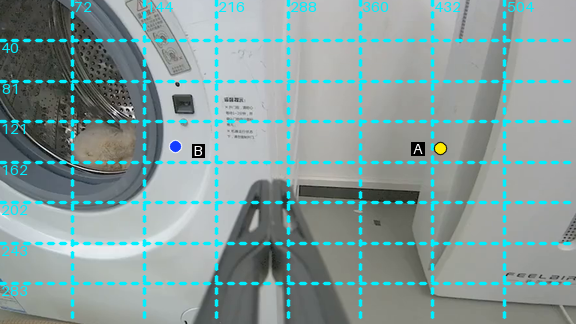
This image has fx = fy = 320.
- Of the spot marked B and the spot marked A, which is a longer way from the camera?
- the spot marked A
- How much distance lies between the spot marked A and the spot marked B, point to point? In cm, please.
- ~51.7 centimetres
